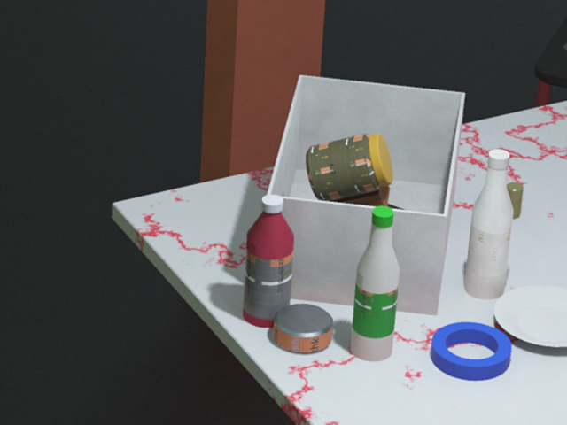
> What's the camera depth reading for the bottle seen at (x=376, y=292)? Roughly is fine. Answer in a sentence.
From the look of it, the bottle seen at (x=376, y=292) is 3.5m from the camera.
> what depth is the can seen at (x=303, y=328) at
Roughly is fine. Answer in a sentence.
The camera's distance to the can seen at (x=303, y=328) comes out to 3.5m.
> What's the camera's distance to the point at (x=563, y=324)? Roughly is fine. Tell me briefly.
The depth of the point at (x=563, y=324) is 3.6m.
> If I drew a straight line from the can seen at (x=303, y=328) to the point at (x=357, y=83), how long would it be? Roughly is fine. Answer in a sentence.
The can seen at (x=303, y=328) and the point at (x=357, y=83) sit about 0.5m from each other.
